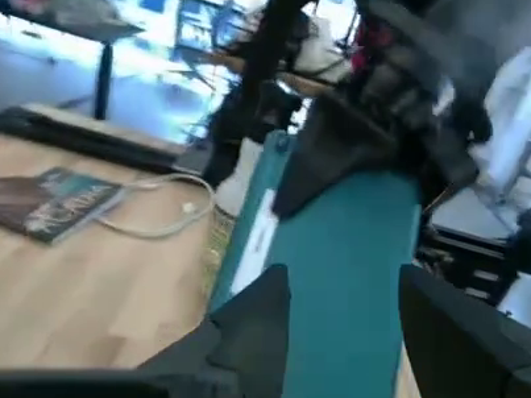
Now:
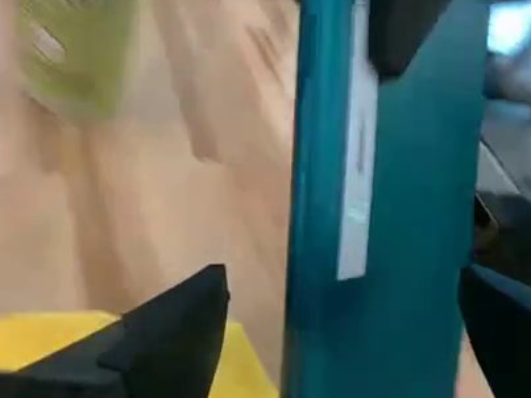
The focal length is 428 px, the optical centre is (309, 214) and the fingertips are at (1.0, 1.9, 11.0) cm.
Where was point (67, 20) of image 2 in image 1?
[224, 242]
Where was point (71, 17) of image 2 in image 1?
[228, 243]
